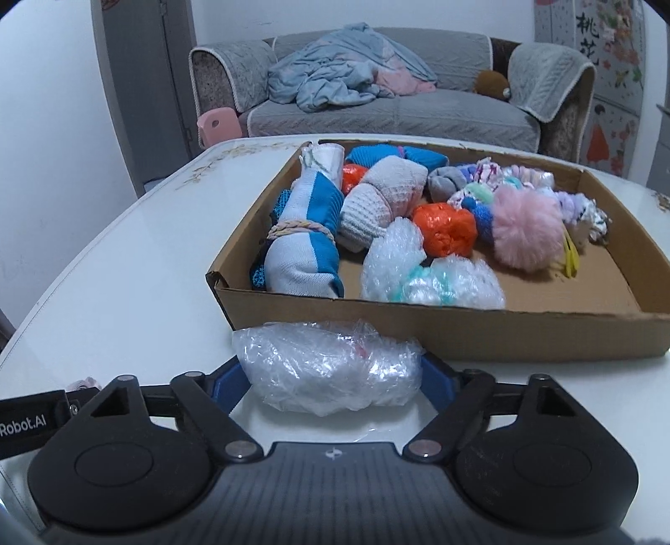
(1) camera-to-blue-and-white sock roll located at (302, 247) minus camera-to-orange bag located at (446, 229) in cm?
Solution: -3.1
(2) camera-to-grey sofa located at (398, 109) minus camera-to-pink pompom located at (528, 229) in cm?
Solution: 72.5
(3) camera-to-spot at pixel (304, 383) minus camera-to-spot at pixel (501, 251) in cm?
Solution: -7.4
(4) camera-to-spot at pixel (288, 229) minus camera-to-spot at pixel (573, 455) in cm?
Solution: 11.5
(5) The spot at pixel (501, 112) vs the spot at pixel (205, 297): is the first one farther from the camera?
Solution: Yep.
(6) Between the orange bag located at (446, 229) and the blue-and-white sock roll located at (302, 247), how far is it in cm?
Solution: 9.4
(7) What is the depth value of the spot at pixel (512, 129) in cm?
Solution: 80.9
